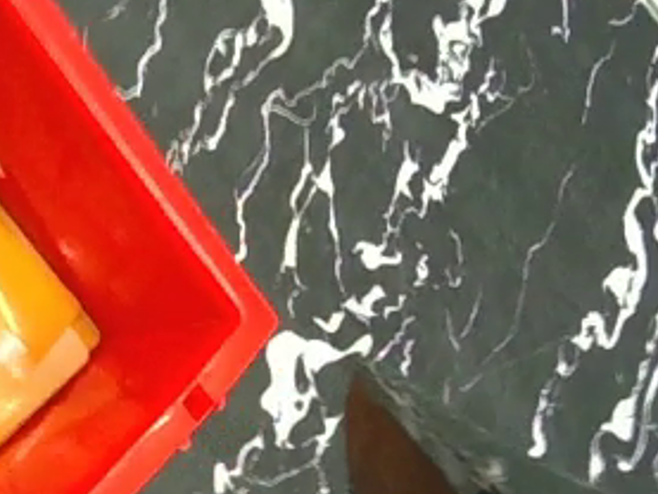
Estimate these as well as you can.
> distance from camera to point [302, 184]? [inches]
15.1in
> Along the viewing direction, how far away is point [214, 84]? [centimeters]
36.3cm
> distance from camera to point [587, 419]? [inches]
18.4in
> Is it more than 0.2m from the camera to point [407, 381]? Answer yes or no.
Yes
